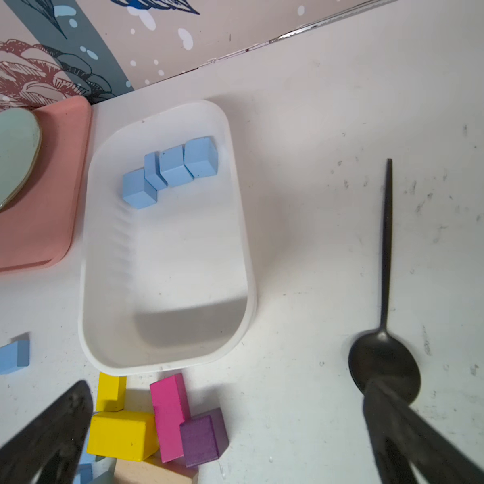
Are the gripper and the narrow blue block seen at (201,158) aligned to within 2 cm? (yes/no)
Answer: No
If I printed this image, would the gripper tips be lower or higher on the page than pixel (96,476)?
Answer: Higher
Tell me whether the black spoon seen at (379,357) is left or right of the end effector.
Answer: Right
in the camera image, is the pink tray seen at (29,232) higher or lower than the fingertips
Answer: Higher
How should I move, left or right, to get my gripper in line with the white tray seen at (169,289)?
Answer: Left
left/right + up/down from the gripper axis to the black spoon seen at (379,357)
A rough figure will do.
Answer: Right 12 cm / down 9 cm
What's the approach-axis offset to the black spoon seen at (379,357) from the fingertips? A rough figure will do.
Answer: 9 cm
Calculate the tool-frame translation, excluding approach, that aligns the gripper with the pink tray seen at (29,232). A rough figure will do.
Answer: Left 29 cm / down 8 cm
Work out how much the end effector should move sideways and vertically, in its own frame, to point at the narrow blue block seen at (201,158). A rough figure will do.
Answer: Left 3 cm / up 3 cm
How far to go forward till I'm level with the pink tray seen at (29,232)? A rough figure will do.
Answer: 29 cm
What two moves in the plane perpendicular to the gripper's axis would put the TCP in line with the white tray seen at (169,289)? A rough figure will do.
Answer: Left 7 cm / down 9 cm
